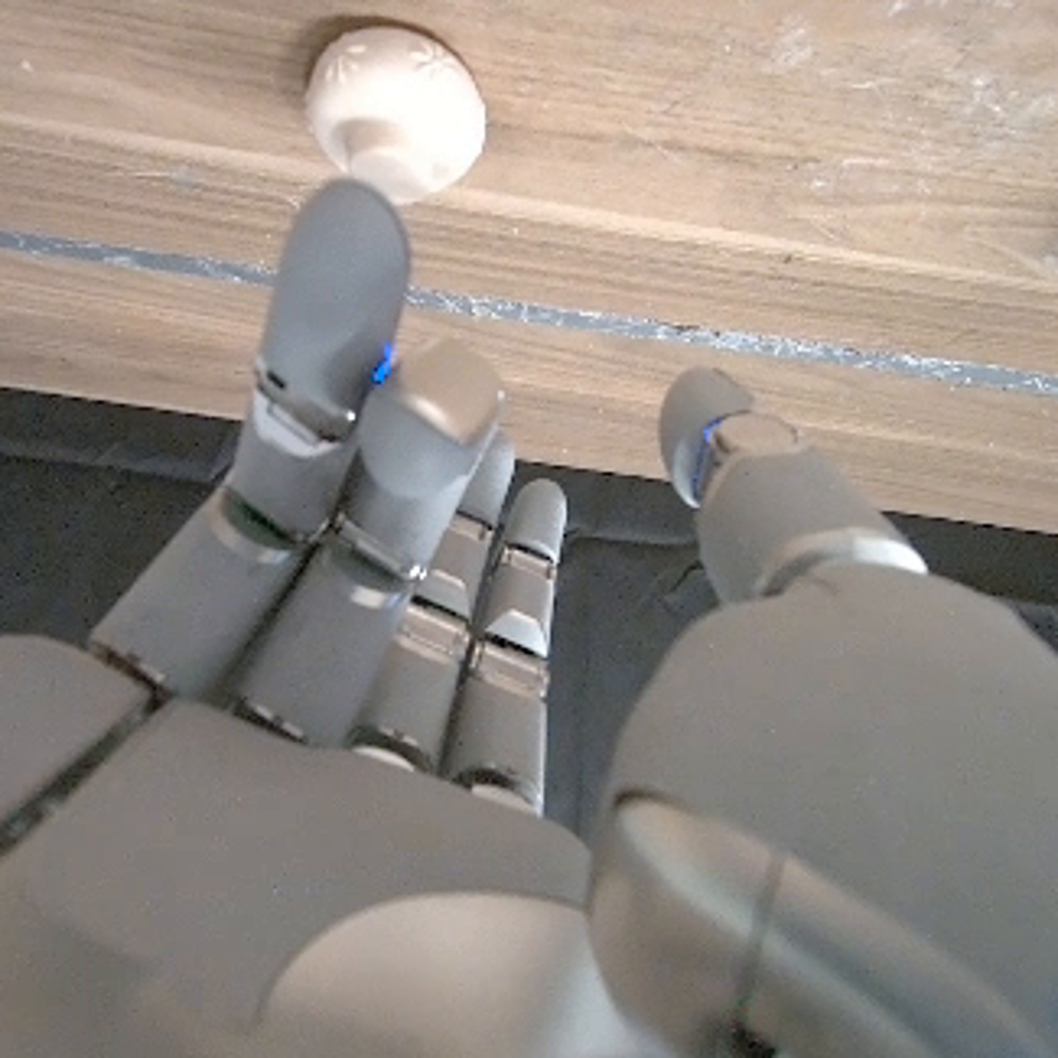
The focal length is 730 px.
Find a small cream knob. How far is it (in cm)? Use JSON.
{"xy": [392, 96], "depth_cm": 19.3}
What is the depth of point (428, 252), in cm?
29.7
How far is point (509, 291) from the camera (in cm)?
31.8
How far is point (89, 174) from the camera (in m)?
0.274
